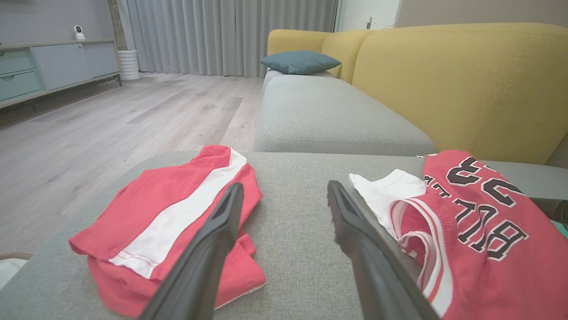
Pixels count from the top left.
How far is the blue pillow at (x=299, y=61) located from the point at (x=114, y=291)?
Estimated: 1.67 m.
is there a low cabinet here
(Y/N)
Y
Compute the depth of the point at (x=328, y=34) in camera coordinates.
Maybe 2.49 m.
